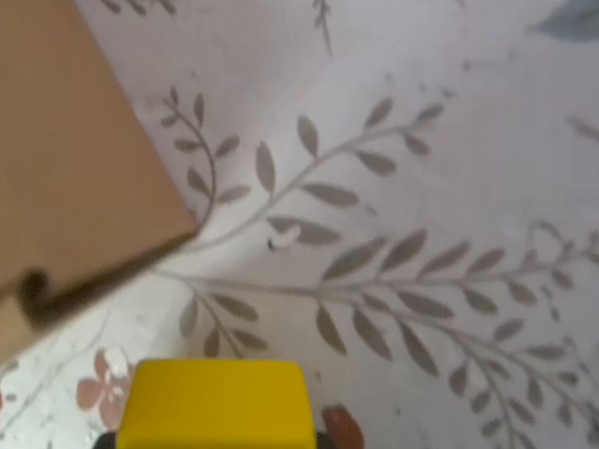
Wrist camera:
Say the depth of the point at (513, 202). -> 94 millimeters
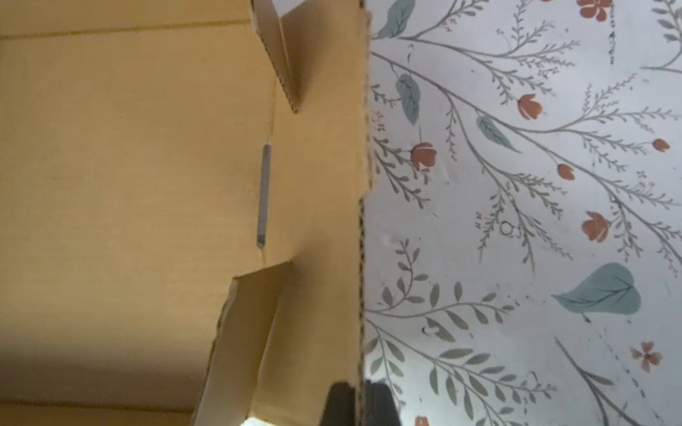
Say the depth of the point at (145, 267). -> 182 millimeters
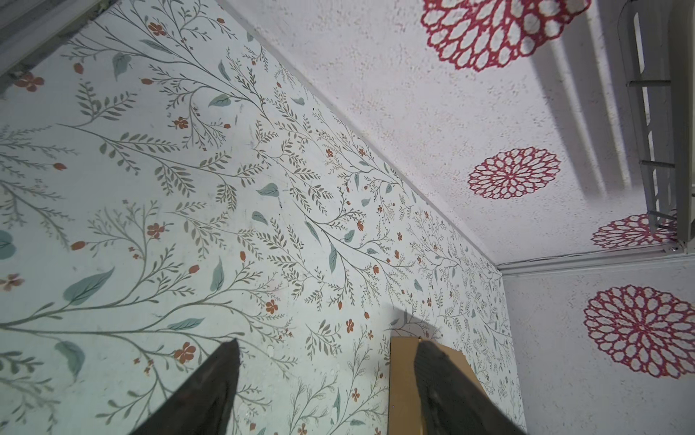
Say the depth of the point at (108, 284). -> 194 millimeters
